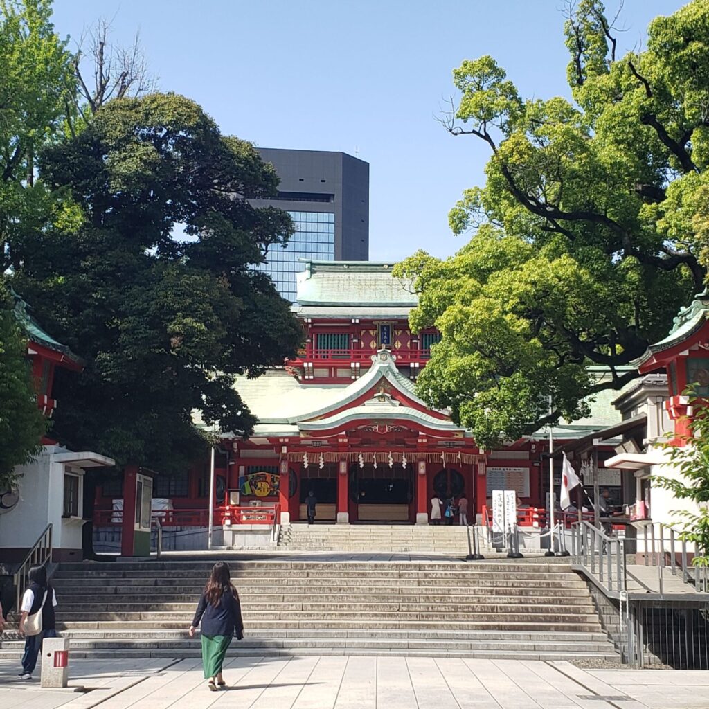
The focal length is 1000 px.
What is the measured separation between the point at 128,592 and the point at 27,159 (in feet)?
47.5

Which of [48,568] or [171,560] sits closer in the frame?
[48,568]

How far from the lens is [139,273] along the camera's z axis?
955 inches

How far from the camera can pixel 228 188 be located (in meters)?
26.4

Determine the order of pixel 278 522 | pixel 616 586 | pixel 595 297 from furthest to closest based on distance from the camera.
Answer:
1. pixel 278 522
2. pixel 595 297
3. pixel 616 586

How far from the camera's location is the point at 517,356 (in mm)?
21906

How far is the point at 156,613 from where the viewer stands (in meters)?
18.2

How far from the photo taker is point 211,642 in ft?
40.2

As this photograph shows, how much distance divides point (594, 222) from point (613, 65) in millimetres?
3794

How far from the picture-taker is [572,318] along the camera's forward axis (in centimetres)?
2225

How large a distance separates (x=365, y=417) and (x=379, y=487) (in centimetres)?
536

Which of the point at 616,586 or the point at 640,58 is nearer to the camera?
the point at 616,586

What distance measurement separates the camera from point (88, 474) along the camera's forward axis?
2422cm

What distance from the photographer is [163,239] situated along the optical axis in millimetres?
26188

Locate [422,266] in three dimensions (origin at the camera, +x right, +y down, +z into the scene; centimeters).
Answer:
(170, -218, 2481)

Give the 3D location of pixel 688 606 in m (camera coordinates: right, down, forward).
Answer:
(5.47, 4.12, 16.31)

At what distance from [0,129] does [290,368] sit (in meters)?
18.8

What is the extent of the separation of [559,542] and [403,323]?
15379 millimetres

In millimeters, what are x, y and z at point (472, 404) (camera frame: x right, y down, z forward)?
(2707, 1135, 22844)

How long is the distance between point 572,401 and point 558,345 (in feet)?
4.39

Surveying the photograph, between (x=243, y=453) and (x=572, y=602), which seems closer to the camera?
(x=572, y=602)

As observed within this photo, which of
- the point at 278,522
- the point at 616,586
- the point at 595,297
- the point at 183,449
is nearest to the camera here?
the point at 616,586

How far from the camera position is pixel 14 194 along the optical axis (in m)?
24.5
